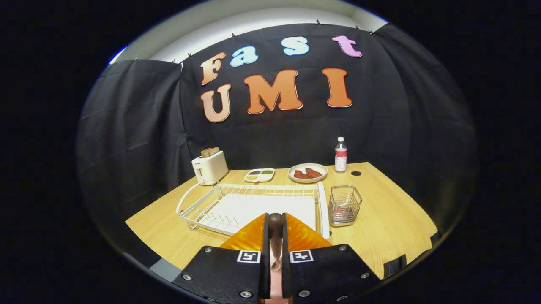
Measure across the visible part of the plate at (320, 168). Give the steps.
Physical size ≈ 18.7 cm
Opposite edges: (288, 173), (326, 173)
Size in the image = 326 - 288 = 38 px
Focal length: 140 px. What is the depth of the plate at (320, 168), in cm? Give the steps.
Depth = focal length · physical size / size in the image = 140 · 18.7 / 38 = 68.9 cm
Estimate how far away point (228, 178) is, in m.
0.712
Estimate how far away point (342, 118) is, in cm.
69.2
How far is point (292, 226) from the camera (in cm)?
11.1
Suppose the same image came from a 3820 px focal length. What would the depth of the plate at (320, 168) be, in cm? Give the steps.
Depth = focal length · physical size / size in the image = 3820 · 18.7 / 38 = 1879.8 cm
